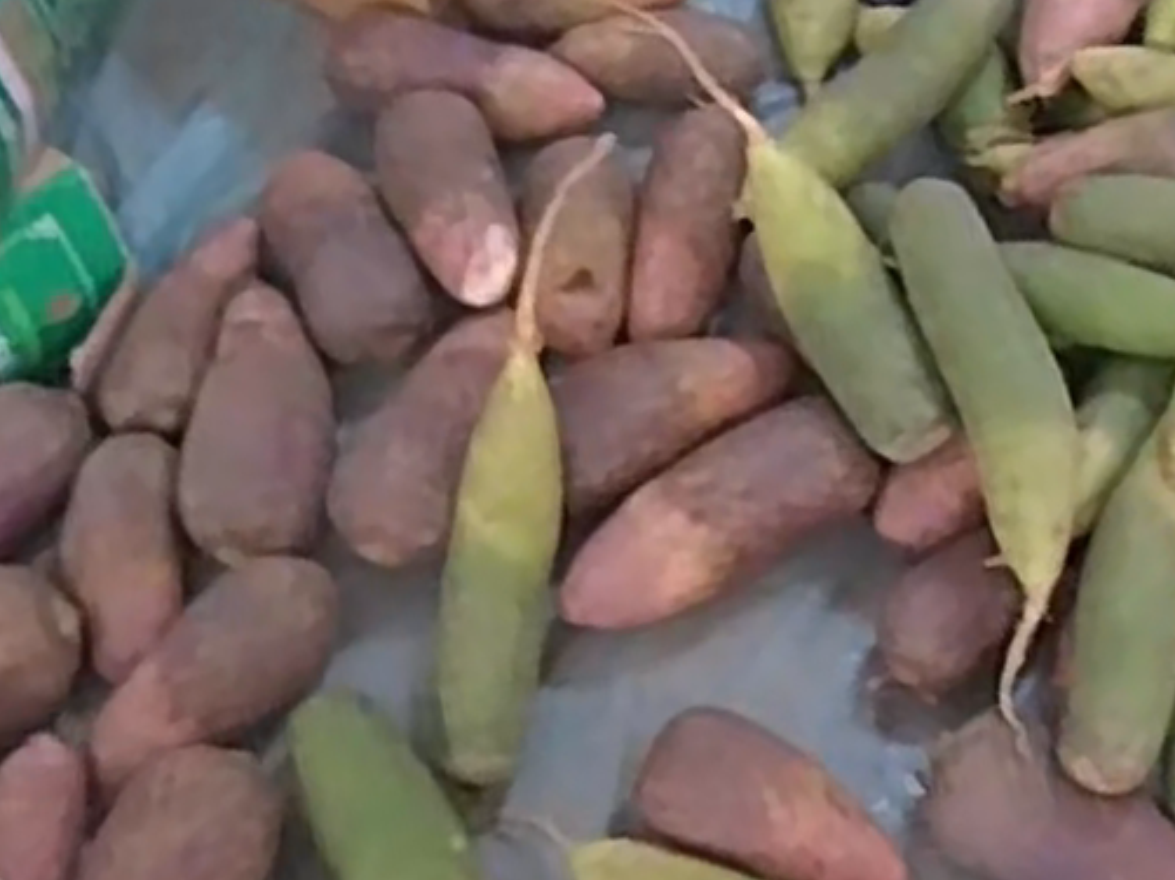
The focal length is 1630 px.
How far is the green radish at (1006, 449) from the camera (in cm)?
81.9
